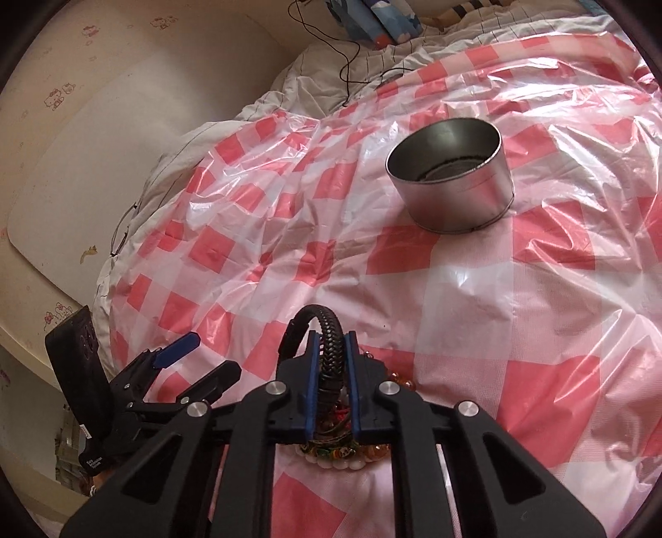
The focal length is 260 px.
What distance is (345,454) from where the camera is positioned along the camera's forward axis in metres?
0.119

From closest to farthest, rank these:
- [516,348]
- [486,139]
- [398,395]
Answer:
[398,395], [516,348], [486,139]

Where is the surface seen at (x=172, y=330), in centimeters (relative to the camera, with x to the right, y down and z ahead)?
(-23.0, 7.5, 30.8)

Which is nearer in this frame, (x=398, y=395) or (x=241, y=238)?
(x=398, y=395)

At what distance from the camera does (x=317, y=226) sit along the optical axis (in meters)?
0.291

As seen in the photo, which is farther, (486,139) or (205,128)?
(205,128)

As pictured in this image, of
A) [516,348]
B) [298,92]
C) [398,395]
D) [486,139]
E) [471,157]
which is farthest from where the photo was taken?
[298,92]

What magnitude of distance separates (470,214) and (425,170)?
0.075m

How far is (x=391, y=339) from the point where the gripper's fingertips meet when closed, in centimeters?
5.0

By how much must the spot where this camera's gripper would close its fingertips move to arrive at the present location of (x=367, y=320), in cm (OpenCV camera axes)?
(2.4, -0.5, 5.6)

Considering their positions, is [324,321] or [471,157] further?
[471,157]

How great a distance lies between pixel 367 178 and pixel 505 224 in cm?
17.1

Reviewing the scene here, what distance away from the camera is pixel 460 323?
0.132 m

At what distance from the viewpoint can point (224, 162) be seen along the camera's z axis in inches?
16.74

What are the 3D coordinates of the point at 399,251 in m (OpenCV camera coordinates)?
(0.051, -0.020, 0.190)

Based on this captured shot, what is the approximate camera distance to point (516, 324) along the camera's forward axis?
0.360 ft

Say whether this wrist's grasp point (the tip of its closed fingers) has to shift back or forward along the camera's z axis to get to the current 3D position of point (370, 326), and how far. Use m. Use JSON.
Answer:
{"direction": "forward", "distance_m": 0.052}

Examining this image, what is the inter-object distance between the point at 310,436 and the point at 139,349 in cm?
35.9

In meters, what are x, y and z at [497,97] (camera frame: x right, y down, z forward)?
(0.214, -0.234, 0.213)

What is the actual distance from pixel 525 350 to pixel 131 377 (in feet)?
0.966

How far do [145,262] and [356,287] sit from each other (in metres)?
0.365

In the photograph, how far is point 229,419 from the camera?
0.221 ft

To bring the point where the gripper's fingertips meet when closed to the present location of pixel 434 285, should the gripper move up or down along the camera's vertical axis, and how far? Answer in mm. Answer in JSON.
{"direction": "up", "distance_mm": 31}

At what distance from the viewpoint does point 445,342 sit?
133mm

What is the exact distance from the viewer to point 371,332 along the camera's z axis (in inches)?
7.02

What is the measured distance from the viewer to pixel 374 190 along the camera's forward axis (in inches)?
10.22

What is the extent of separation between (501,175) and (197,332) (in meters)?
0.353
